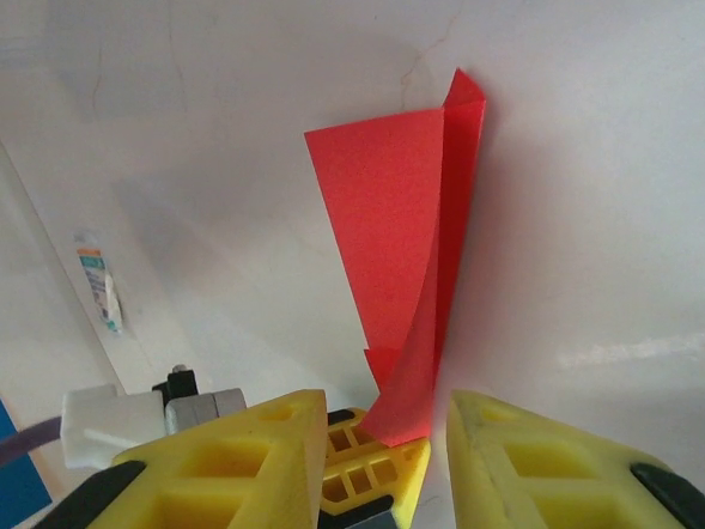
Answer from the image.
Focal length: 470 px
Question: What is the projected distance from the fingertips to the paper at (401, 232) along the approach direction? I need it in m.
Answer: 0.093 m.

